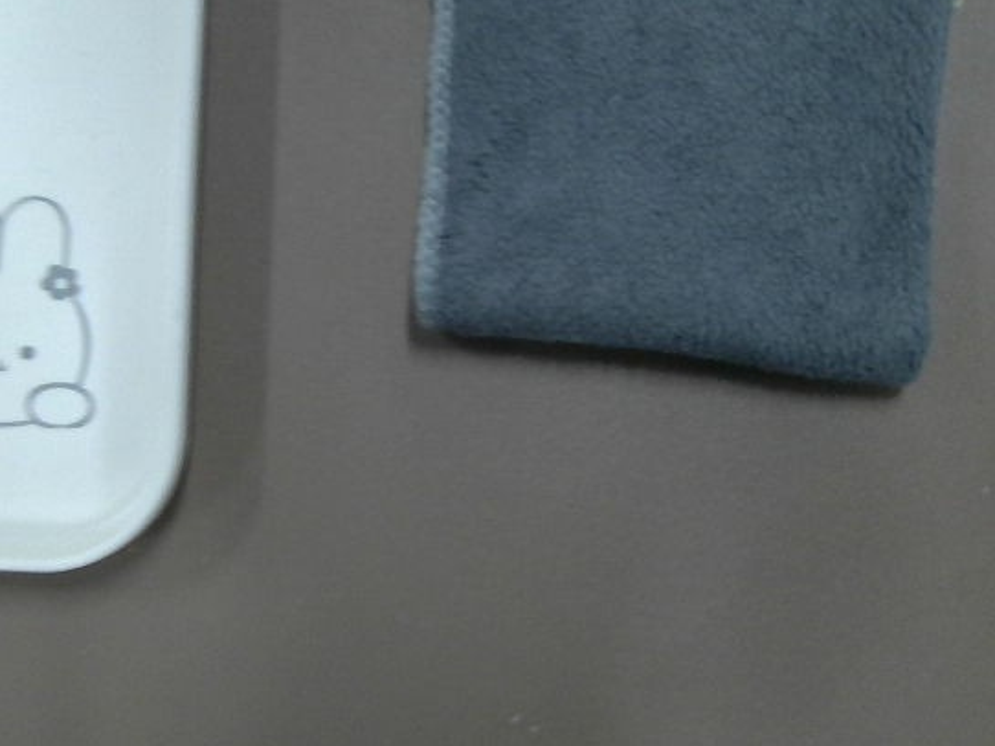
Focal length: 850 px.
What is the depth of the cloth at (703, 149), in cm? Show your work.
Real size ≈ 12.4 cm
Edges: (428, 130), (933, 166)
Size in pixels = √((933 - 428)² + (166 - 130)²) = 506 px
Depth = focal length × real size / size in pixels = 850 × 12.4 / 506 = 20.8 cm
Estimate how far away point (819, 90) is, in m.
0.210
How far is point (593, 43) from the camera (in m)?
0.218
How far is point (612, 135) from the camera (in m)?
0.214
